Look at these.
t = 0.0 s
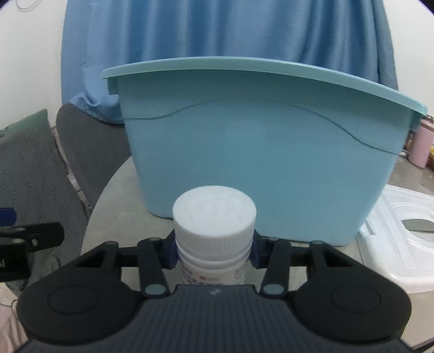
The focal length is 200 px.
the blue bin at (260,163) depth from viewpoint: 17 centimetres
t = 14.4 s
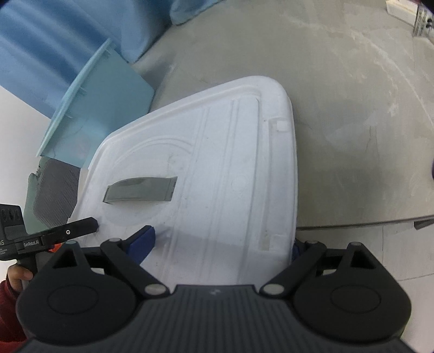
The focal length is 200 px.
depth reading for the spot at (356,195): 15 centimetres
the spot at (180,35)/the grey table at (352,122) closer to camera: The grey table at (352,122)
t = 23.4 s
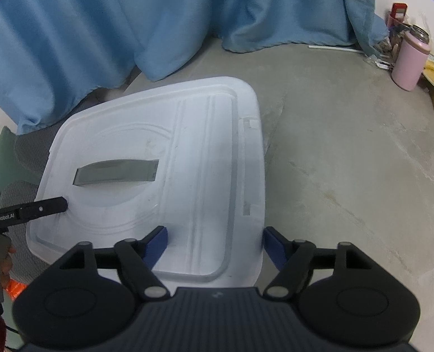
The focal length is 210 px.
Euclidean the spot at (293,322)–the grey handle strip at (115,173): 19 centimetres
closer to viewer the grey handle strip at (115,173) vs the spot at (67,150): The grey handle strip at (115,173)
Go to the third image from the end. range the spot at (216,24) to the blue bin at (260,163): 78 centimetres
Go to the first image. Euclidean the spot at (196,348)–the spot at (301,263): 7 centimetres
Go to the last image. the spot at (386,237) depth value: 25 centimetres
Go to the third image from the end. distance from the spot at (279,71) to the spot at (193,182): 13 centimetres
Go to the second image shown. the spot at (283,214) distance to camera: 10 centimetres
